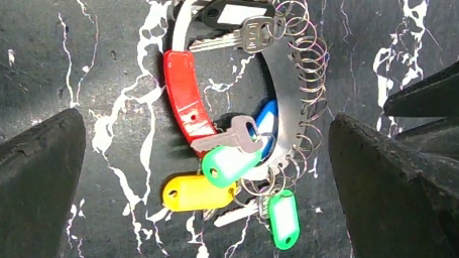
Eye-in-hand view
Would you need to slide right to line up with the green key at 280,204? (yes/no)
Yes
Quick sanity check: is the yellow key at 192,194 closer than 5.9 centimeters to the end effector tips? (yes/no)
No
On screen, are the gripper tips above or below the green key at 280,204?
Above
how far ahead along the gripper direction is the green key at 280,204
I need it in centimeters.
3.6 centimeters
